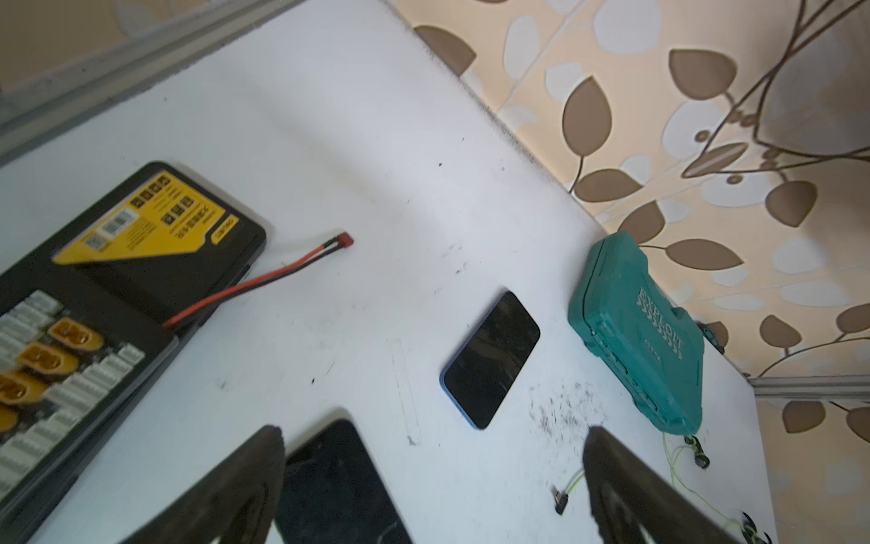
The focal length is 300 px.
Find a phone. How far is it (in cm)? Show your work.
Position in the image: (478, 376)
Endpoints: (468, 340), (516, 377)
Span in the image = sqrt((516 - 468)^2 + (377 - 340)^2) = 61 px
Physical span ≈ 7.1 cm
Distance from the camera = focal length * physical span / span in the image = 300 * 7.1 / 61 = 34.9 cm
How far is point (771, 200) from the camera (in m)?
0.453
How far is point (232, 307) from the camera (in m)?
0.234
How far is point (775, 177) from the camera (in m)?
0.430
